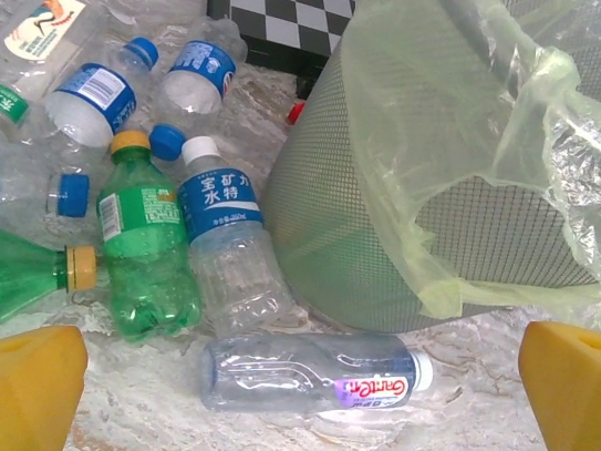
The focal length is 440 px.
Would the green bottle at pixel [145, 250] be cut away before the middle if you cropped the photo bit by bit from its right side? no
Is the blue-labelled bottle at pixel [234, 262]'s pixel column index in the image higher than the pink label at pixel [375, 392]'s? no
Numbering the items starting from the image's right edge, which gets number 1, the green bottle at pixel [145, 250] or the pink label at pixel [375, 392]? the pink label
